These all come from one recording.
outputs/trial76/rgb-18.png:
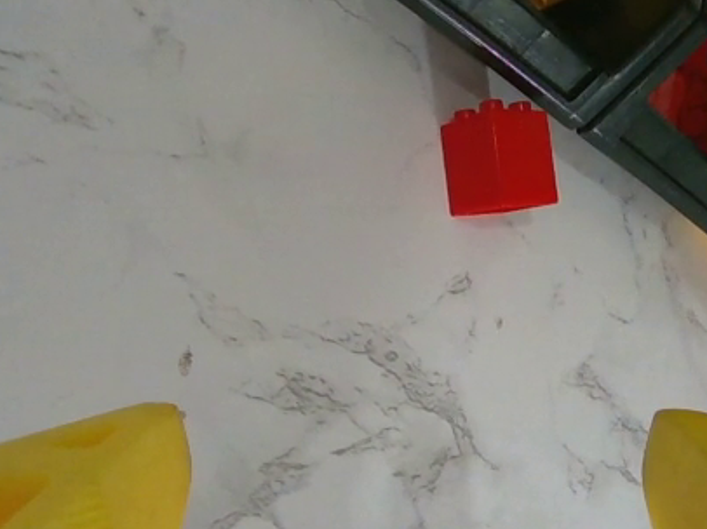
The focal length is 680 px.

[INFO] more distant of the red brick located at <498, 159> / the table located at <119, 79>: red brick
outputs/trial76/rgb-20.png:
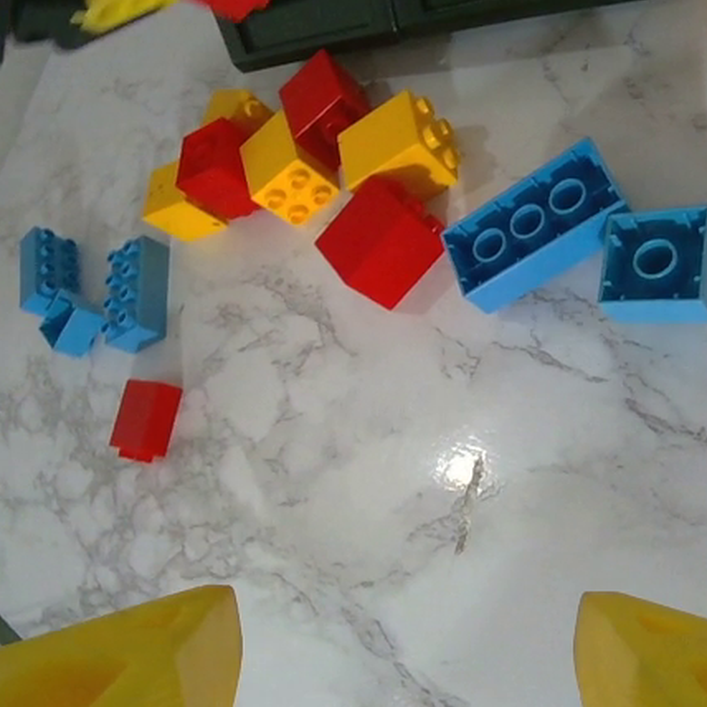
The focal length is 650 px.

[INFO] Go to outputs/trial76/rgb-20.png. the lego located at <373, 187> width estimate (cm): 4.4
